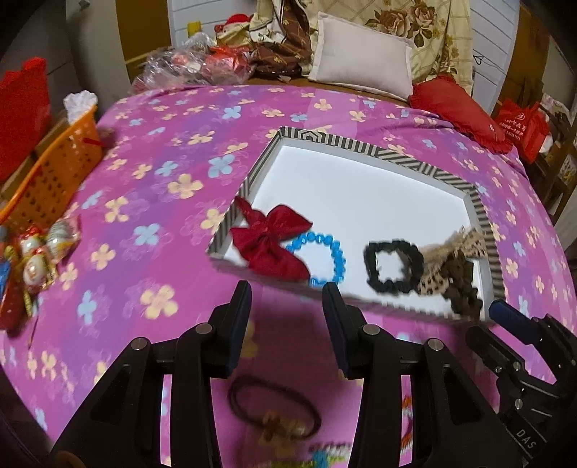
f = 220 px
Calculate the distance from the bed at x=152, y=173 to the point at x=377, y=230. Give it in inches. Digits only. 13.2
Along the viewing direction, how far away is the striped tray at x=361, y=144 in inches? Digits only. 11.3
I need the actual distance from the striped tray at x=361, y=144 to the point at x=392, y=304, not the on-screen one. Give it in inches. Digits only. 9.0
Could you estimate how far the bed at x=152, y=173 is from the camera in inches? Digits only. 11.7
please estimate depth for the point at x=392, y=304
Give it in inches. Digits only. 6.2
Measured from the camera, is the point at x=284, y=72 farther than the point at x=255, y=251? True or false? True
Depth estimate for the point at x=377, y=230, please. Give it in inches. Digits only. 9.6
